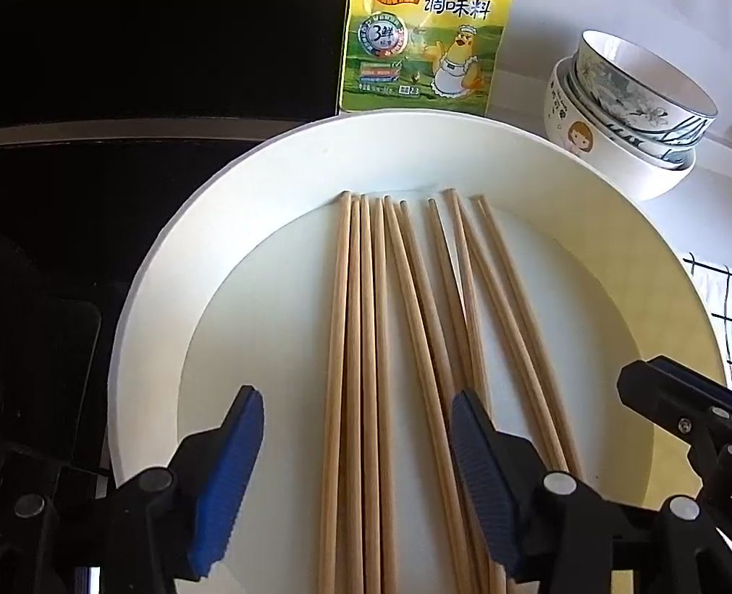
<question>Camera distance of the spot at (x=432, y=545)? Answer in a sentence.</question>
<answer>It's roughly 17.7 centimetres from the lens.</answer>
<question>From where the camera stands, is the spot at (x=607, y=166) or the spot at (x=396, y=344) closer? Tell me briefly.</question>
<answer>The spot at (x=396, y=344).</answer>
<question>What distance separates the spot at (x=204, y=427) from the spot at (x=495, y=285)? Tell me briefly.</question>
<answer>~16.9 centimetres</answer>
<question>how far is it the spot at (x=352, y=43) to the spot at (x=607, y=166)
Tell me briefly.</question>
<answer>20.8 centimetres or so.</answer>
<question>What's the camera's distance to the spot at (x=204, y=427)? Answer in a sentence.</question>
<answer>I'd say 19.0 centimetres.</answer>
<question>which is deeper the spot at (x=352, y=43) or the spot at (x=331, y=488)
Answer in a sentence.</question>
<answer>I'd go with the spot at (x=352, y=43).</answer>
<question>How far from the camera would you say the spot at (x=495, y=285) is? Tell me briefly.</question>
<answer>Looks like 24.1 centimetres.</answer>
